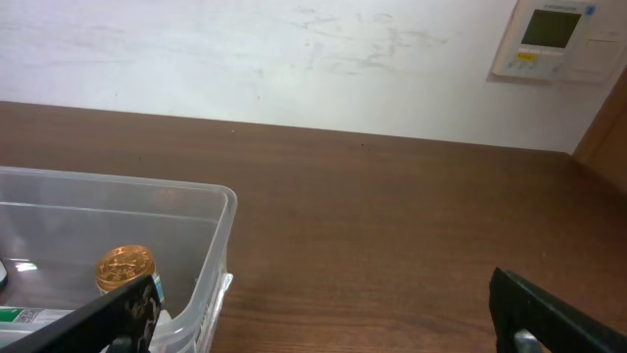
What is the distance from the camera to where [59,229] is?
0.278 m

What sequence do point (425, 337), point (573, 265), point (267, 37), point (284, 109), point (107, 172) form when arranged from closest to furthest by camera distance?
point (425, 337) < point (573, 265) < point (107, 172) < point (267, 37) < point (284, 109)

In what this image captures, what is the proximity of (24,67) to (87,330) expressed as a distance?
2.344ft

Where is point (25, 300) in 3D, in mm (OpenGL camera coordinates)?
(-238, -105, -264)

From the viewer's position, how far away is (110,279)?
225 millimetres

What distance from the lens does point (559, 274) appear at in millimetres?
357

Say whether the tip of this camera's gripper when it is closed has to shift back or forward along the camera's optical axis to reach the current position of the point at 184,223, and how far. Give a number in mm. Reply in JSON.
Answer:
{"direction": "forward", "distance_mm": 177}

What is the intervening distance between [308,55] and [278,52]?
51 mm

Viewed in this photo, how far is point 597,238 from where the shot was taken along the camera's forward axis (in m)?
0.420

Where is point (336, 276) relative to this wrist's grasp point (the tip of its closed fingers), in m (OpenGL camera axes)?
(0.026, -0.067, -0.227)

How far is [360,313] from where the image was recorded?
28.8 centimetres

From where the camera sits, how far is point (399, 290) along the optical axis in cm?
31.5

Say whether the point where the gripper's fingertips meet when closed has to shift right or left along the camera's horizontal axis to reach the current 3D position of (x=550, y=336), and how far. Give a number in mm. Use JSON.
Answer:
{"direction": "right", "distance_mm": 50}

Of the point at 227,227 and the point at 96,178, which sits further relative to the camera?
the point at 96,178

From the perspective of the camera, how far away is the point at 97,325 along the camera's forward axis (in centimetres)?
6.5

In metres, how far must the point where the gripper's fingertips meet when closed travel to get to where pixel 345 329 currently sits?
0.205

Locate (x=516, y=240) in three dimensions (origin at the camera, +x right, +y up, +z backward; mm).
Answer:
(262, -83, -400)

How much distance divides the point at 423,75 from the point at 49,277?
593 mm

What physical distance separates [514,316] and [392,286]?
253 mm

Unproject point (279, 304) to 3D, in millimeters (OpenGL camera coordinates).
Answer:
(-28, -117, -288)

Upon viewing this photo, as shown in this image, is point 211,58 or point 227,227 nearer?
point 227,227

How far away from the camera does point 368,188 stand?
1.529 ft

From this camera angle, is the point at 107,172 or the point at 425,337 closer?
the point at 425,337

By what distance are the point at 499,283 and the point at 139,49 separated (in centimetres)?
62.9

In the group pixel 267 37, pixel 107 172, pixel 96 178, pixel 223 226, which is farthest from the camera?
pixel 267 37

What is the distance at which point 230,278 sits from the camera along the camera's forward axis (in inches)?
11.58

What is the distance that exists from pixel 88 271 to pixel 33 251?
2.08 inches
